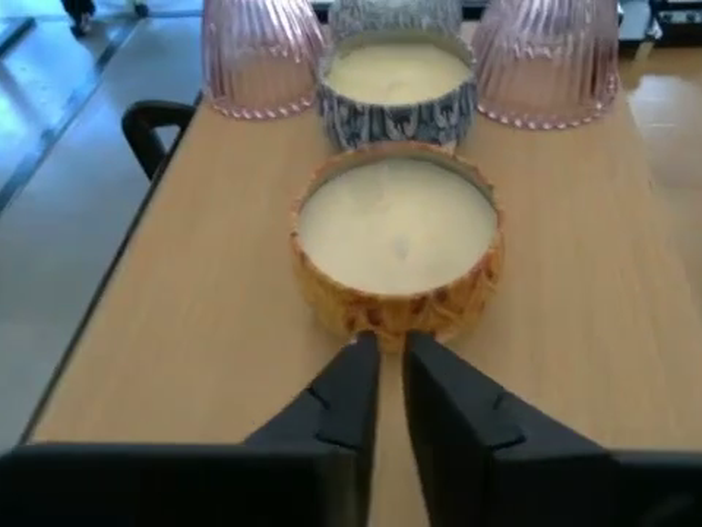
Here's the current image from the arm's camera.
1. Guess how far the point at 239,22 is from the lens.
I'd say 0.200 metres.
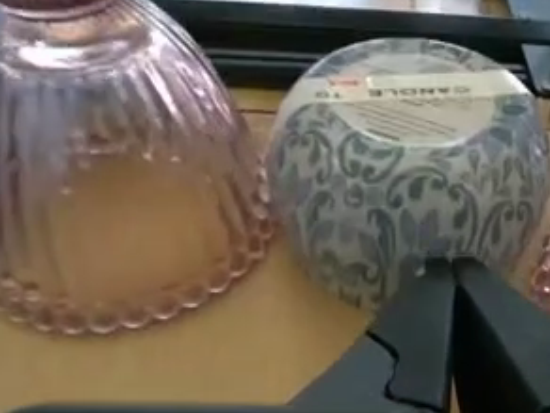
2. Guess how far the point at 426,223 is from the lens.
I'd say 0.109 metres.
